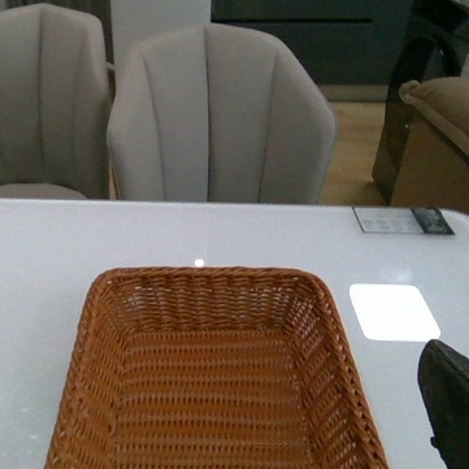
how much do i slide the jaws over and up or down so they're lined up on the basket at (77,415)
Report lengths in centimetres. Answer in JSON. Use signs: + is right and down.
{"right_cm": -7.6, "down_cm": 25.9}
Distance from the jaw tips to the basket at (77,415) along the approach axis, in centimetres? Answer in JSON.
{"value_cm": 20.9}
